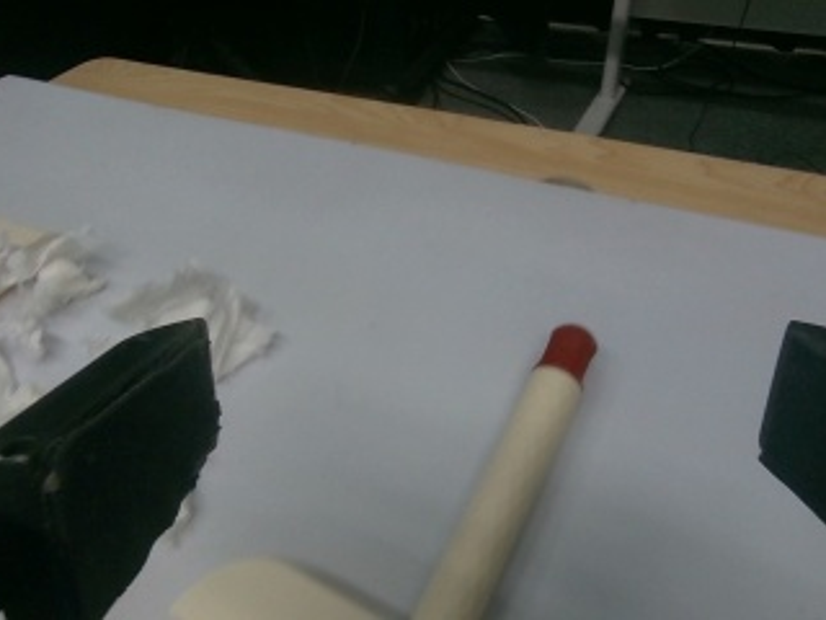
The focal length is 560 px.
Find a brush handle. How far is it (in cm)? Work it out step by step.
Location: (463, 585)
Endpoints: (485, 467), (538, 493)
Apparent span = √((538 − 485)² + (493 − 467)²) = 59 px
True span ≈ 2.2 cm
Distance from the camera = focal length × true span / apparent span = 560 × 2.2 / 59 = 20.9 cm
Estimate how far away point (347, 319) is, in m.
0.30
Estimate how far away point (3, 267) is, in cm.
30.5
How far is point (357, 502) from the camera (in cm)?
22.7
